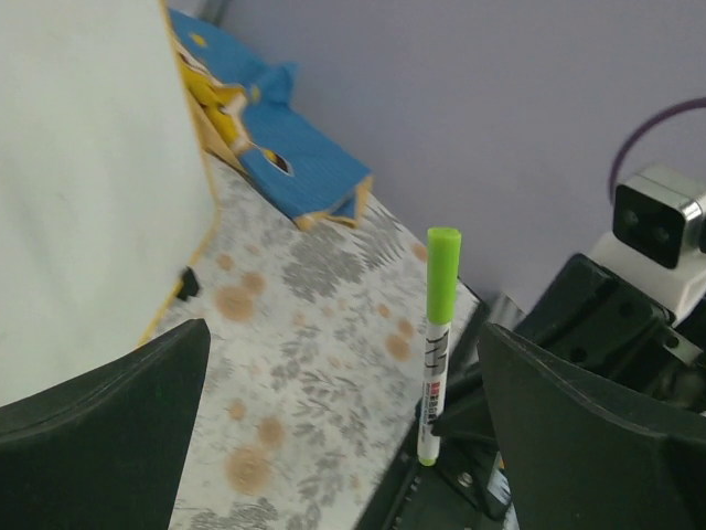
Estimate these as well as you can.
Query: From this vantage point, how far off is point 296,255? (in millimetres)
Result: About 605 mm.
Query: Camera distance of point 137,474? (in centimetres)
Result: About 9.8 cm.
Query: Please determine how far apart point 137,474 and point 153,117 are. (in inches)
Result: Best guess: 14.2 in.
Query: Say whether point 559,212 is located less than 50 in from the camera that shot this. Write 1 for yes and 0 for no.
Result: 1
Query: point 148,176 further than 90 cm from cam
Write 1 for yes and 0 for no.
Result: 0
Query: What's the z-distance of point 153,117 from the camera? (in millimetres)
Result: Around 394 mm.
